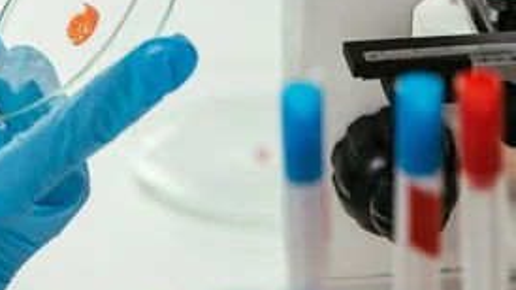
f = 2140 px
depth from camera for the blue tube cap located at column 302, row 132

57.8 centimetres

depth from camera for the red tube cap located at column 481, row 127

55.6 centimetres

depth from camera for the test tube located at column 417, row 228

57.6 centimetres

depth from camera for the spot at pixel column 419, row 170

56.2 centimetres

depth from camera for the spot at pixel column 379, row 264

76.2 centimetres

depth from camera for the spot at pixel column 4, row 63

72.5 centimetres

